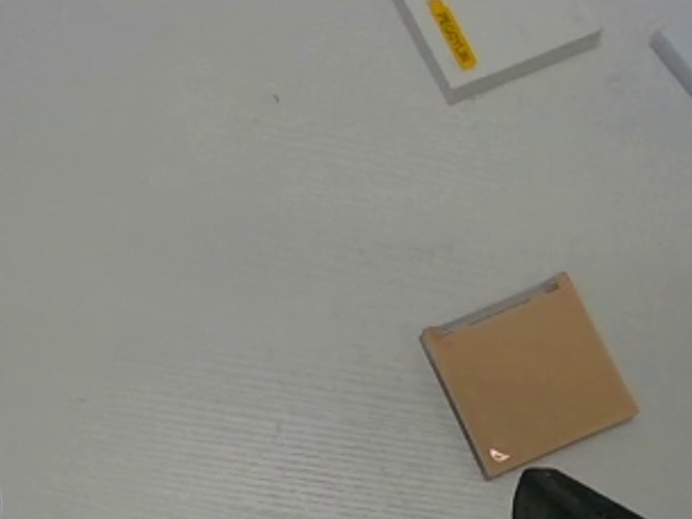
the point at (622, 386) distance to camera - 0.363m.
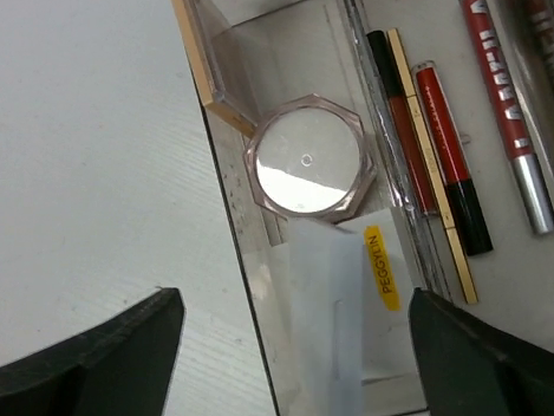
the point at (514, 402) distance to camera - 0.073m.
